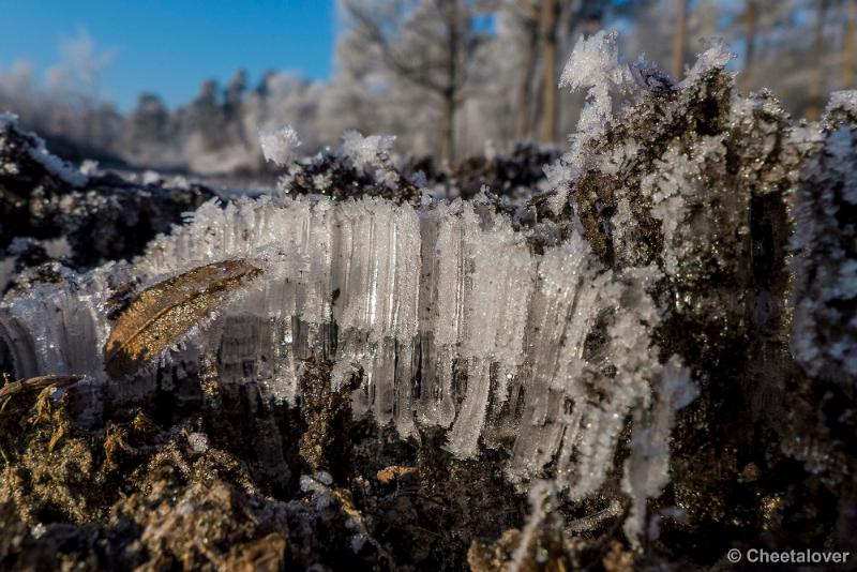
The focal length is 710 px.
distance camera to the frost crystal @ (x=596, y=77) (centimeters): 12.4
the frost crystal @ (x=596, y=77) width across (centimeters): 1.2
